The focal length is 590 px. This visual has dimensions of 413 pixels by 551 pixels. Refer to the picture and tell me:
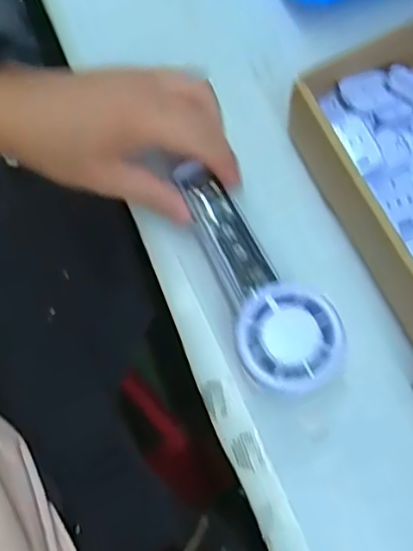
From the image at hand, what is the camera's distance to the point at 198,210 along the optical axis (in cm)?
36.3

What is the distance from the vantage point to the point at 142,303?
53.3 centimetres

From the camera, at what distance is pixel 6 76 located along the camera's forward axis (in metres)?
0.332

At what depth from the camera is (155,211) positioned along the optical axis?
0.366 meters

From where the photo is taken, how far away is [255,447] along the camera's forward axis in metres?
0.371

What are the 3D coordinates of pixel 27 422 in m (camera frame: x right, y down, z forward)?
(-0.149, 0.118, 0.516)

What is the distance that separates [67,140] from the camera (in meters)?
0.337

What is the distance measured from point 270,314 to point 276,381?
35 millimetres

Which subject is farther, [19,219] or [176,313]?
[19,219]

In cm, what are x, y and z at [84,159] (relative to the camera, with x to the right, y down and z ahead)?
(-7.3, -7.1, 34.7)

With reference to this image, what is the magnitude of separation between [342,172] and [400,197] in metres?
0.040

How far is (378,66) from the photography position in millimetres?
371

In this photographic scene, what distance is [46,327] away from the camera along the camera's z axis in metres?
0.506

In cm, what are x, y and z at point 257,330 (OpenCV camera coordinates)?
(2.8, 2.8, 32.6)

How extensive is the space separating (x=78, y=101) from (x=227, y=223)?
11.5 cm

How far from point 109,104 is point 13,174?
0.191m

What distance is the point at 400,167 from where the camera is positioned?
14.33 inches

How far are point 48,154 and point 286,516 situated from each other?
0.828ft

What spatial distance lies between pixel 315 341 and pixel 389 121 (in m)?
0.157
